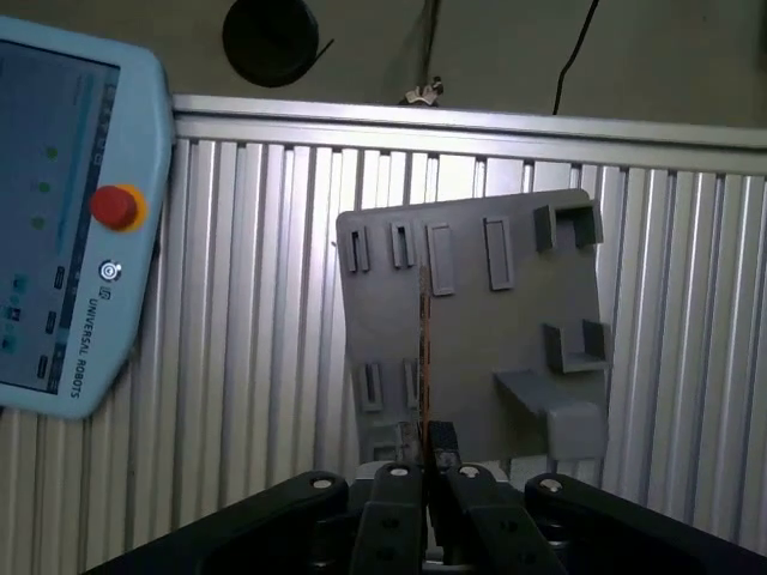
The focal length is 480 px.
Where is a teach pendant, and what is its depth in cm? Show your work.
Location: (60, 216)
Edge pixels: (87, 35), (87, 416)
Apparent span = 416 - 35 = 381 px
True span ≈ 29.1 cm
Distance = focal length · true span / apparent span = 480 · 29.1 / 381 = 36.7 cm
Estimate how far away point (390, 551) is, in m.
0.084
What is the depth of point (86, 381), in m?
0.364
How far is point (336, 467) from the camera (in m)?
0.395
